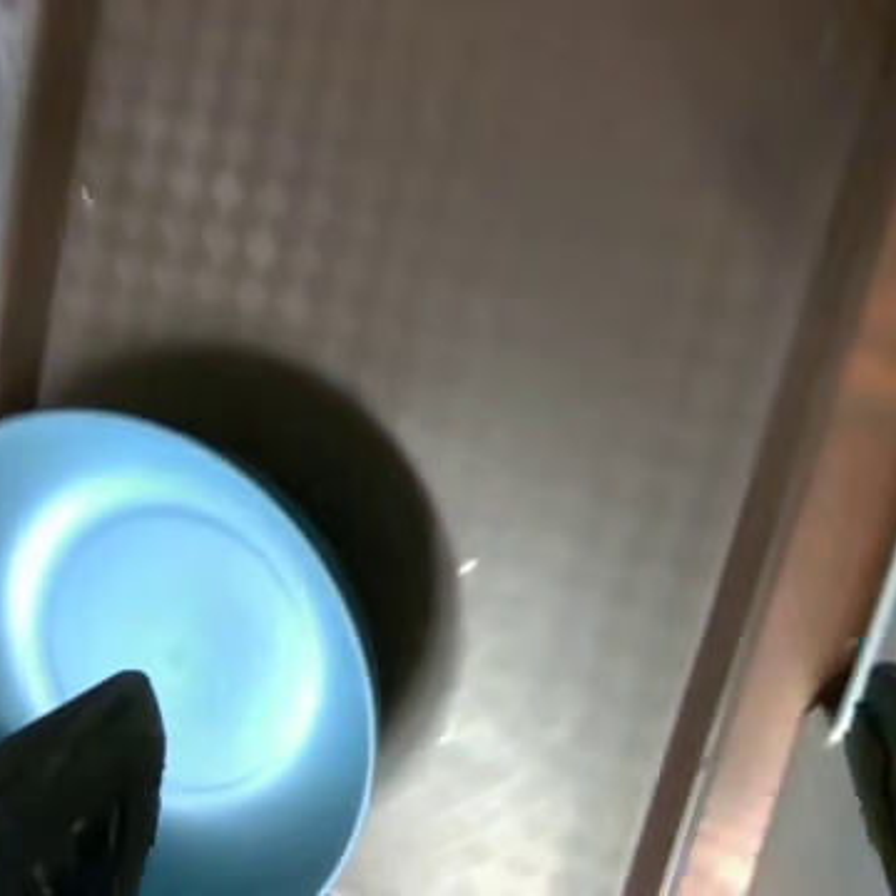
Prompt: The gripper tips — how far from the large deep-blue bowl at pixel (78, 620) in cm? Tell me briefly.
Response: 28.6 cm away.

Prompt: if the hand moves 10 cm straight ahead, does it still fall short of the dark brown serving tray at pixel (526, 297)
Response: yes

Prompt: Please state the horizontal and vertical adjustment that aligns the gripper's axis with the dark brown serving tray at pixel (526, 297). Use cm. Tell me briefly.
Response: Shift 1.0 cm right and 0.1 cm up.

